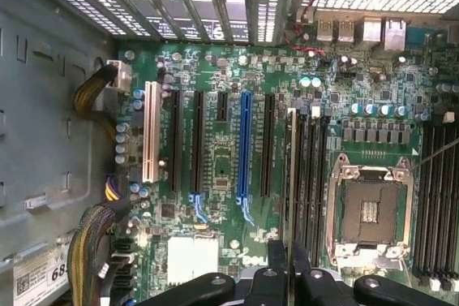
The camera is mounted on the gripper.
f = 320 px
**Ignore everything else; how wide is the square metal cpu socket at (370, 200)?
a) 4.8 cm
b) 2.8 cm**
a) 4.8 cm

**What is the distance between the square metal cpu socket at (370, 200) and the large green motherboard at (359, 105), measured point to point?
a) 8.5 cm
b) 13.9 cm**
a) 8.5 cm

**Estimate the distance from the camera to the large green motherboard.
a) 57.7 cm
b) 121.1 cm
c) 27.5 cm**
c) 27.5 cm

